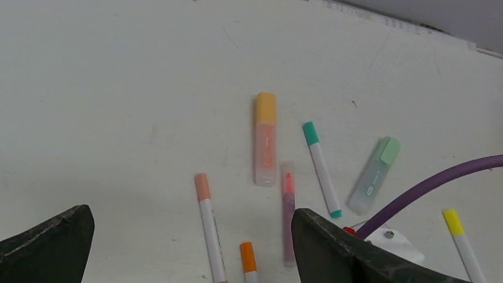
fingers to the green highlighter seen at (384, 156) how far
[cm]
37.7 cm from the fingertips.
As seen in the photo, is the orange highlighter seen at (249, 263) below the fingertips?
Yes.
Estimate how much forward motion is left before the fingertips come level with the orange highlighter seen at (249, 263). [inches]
3.3 in or so.
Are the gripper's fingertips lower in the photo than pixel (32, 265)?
No.
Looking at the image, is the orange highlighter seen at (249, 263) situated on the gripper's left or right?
Going by the photo, right.
